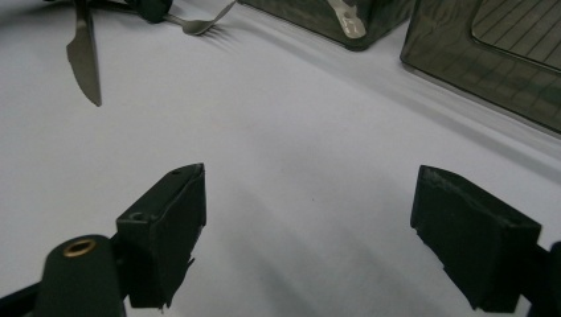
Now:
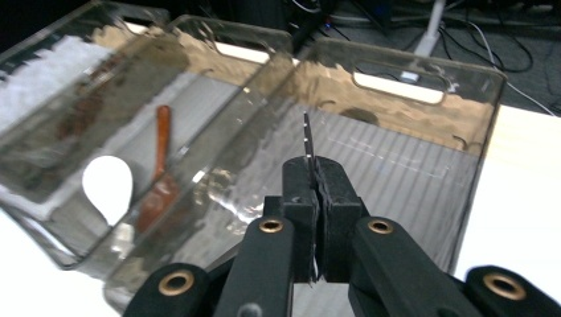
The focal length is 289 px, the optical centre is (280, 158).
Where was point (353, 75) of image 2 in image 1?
out of view
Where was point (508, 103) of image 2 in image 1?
out of view
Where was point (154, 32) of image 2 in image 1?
out of view
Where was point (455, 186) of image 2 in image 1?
out of view
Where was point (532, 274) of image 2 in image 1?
out of view
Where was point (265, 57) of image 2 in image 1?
out of view
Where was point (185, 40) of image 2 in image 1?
out of view
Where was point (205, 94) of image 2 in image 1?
out of view
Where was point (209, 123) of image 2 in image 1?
out of view
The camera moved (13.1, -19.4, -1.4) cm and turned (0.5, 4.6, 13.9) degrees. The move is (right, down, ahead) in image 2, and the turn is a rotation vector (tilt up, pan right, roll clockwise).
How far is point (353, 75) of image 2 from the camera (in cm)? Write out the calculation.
Same point in image 1: out of view, so can't triangulate
Estimated depth ≈ 28.0 cm
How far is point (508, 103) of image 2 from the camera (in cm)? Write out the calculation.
Same point in image 1: out of view, so can't triangulate
Estimated depth ≈ 111.1 cm
